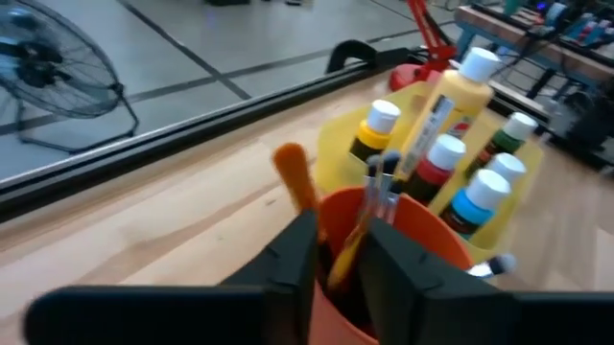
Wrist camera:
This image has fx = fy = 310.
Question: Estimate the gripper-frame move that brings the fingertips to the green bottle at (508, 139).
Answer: The gripper should go 8.9 inches right, 1.2 inches down and 10.4 inches forward.

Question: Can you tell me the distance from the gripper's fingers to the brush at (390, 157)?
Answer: approx 2.5 inches

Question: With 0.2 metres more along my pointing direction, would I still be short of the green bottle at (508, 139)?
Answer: Yes.

